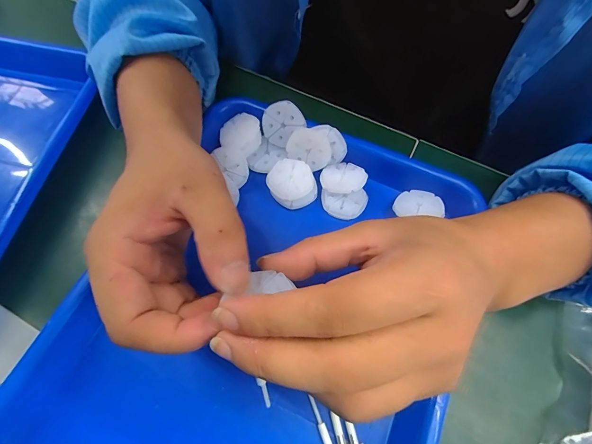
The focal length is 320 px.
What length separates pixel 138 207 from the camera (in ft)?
0.53

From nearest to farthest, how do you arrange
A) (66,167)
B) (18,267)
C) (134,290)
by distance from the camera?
1. (134,290)
2. (18,267)
3. (66,167)

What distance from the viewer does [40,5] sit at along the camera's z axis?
0.49m

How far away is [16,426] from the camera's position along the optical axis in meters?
0.19

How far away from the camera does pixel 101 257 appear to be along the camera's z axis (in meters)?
0.15

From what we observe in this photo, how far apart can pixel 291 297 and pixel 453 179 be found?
0.20 metres

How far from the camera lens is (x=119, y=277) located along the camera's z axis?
14.9 cm

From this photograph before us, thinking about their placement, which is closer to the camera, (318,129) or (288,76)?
(318,129)

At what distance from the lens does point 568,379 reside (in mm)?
228

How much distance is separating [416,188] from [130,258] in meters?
0.22

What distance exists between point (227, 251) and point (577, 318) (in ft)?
0.87

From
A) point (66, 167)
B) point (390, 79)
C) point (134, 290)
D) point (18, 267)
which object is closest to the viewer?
point (134, 290)

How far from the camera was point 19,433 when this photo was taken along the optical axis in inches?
7.49

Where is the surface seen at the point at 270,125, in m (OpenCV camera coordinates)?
(-0.023, -0.085, 0.282)

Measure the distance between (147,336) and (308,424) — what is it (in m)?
0.13

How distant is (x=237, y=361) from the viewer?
0.443ft

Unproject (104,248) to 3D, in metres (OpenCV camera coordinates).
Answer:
(-0.089, 0.012, 0.150)

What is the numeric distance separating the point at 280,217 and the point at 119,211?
0.489ft

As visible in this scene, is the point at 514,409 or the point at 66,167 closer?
the point at 514,409

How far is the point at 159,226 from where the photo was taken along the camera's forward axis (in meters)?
0.17

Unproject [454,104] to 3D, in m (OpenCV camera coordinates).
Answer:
(0.162, -0.121, 0.330)

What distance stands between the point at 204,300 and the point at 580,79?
0.30 metres

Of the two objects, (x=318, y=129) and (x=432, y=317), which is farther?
(x=318, y=129)
